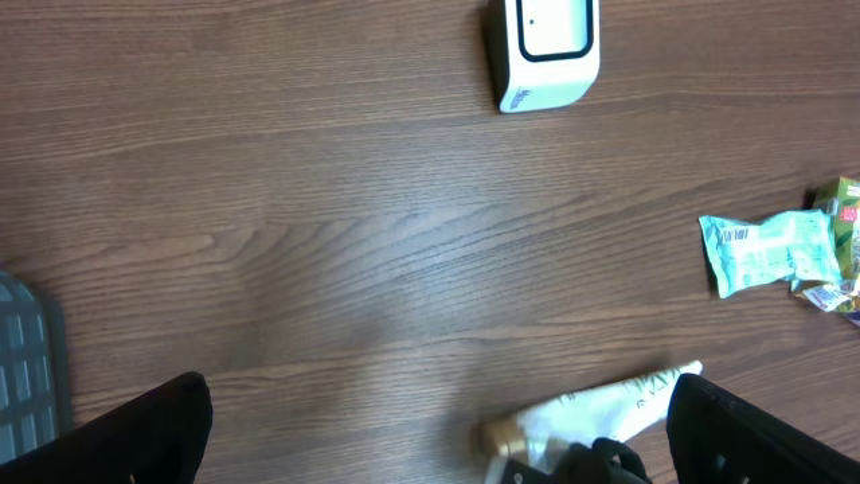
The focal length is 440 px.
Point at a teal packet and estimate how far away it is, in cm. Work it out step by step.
Pixel: (777, 249)
Endpoints: (708, 258), (832, 240)
Span in the image = √((832 - 708)² + (258 - 240)²) = 125 px
Real span ≈ 13.5 cm
Distance = focal length × real span / span in the image = 440 × 13.5 / 125 = 47.5 cm
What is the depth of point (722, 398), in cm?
7.6
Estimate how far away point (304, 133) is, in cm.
41.0
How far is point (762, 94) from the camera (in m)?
0.495
